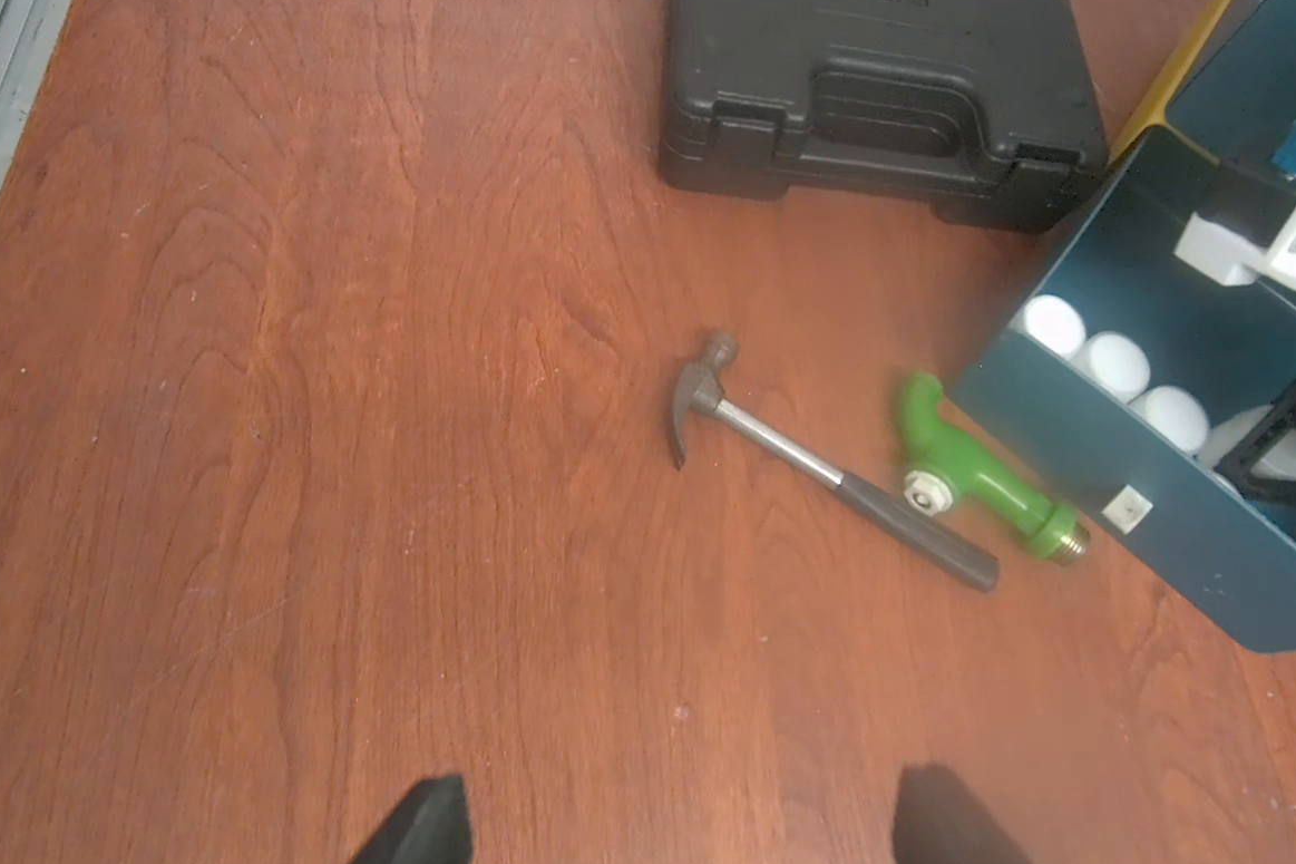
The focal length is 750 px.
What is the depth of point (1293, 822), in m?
0.327
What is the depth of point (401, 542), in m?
0.320
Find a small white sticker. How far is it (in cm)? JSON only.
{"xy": [1132, 505], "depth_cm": 33.8}
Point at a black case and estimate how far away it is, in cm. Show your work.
Location: (873, 31)
Edges: (668, 20), (1086, 70)
Apparent span = √((1086 - 668)² + (70 - 20)²) = 421 px
True span ≈ 22.2 cm
Distance = focal length × true span / apparent span = 750 × 22.2 / 421 = 39.5 cm
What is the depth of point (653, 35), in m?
0.457
